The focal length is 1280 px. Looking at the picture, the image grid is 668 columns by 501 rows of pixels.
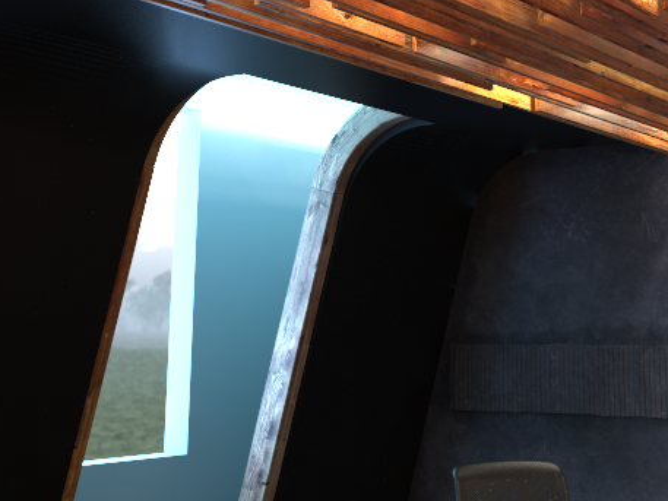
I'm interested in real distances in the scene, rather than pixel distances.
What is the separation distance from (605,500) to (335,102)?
353 cm

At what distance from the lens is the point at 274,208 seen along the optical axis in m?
9.32

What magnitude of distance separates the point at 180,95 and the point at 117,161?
1.46ft

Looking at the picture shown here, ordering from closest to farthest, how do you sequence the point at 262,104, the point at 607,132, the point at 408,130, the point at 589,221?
the point at 607,132 < the point at 408,130 < the point at 589,221 < the point at 262,104

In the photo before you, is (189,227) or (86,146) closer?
(86,146)

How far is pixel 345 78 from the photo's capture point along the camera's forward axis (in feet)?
20.5

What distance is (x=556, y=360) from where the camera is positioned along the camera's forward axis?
8750mm

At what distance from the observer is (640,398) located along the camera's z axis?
8.38m

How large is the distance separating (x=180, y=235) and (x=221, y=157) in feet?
1.99

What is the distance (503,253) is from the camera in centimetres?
906

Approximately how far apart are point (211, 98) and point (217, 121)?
17 centimetres

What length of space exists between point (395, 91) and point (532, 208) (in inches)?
104

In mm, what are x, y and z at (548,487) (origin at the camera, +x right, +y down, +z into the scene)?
(1010, 1094, 6207)

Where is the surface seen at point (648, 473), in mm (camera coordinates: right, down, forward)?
(1998, 1403, 8362)

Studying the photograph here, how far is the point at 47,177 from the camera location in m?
6.10

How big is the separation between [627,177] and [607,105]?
2.33 metres

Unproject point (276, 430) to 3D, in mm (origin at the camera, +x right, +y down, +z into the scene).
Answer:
(-336, 1063, 8048)

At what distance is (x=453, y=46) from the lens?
4950mm

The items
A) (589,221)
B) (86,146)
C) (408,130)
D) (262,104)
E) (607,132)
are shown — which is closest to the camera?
(86,146)

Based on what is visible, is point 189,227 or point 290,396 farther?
point 189,227

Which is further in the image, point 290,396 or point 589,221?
point 589,221

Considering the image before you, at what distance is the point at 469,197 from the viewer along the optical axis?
9.11 m

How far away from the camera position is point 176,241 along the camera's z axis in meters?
8.76
